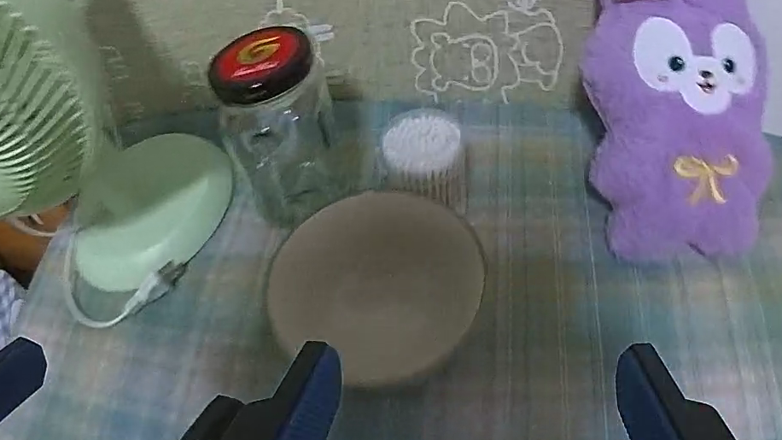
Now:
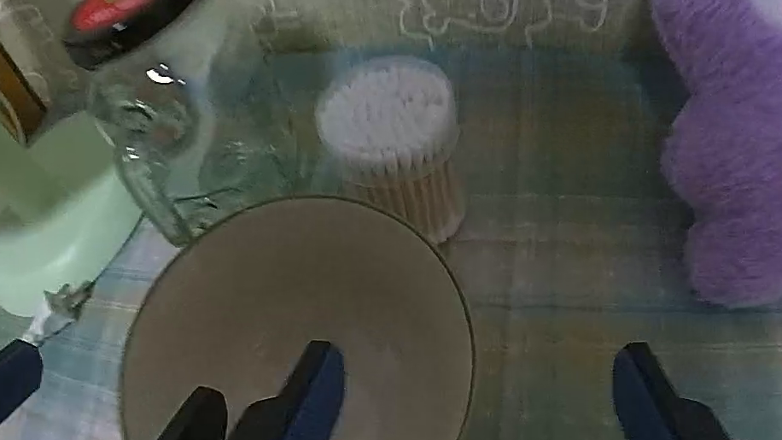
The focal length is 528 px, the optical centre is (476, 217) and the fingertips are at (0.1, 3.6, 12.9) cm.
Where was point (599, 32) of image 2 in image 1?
[552, 90]
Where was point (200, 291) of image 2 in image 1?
[311, 248]
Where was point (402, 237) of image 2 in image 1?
[448, 217]
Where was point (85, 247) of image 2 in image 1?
[181, 235]
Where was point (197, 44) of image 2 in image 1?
[308, 95]
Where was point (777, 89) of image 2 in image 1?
[656, 126]
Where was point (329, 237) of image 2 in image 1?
[395, 214]
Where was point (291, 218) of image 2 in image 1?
[377, 204]
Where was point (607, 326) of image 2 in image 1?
[559, 275]
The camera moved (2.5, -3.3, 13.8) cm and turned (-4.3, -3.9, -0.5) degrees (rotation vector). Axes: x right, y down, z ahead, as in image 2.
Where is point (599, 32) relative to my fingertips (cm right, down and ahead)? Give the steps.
In image 1: (552, 90)
Lens distortion: too large to triangulate
Estimated depth ≈ 29.3 cm
Right of the camera ≈ 7.3 cm
Down from the camera ≈ -10.9 cm
Offset = (right, down, depth) - fingertips = (7.3, -10.9, 29.3) - (0.1, 3.6, 12.9) = (7.2, -14.5, 16.4) cm
If I closed now, would that point be between the fingertips? no
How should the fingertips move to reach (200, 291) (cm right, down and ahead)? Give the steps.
In image 1: (311, 248)
Lens distortion: too large to triangulate
Estimated depth ≈ 17.3 cm
Right of the camera ≈ -10.1 cm
Down from the camera ≈ 2.7 cm
Offset = (right, down, depth) - fingertips = (-10.1, 2.7, 17.3) - (0.1, 3.6, 12.9) = (-10.2, -0.9, 4.4) cm
If I closed now, would that point be between the fingertips? no
